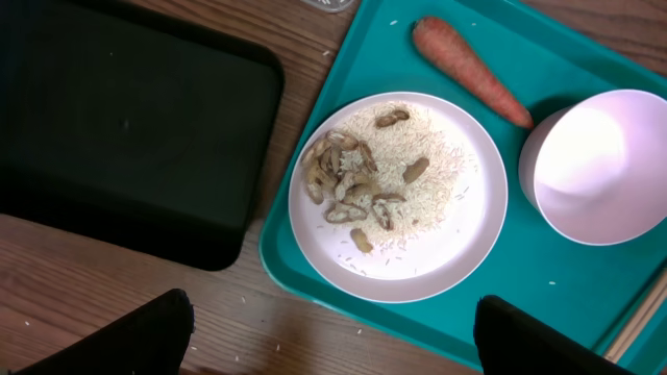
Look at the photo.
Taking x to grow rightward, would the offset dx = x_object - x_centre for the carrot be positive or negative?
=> positive
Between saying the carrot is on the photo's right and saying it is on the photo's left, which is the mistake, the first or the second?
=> the second
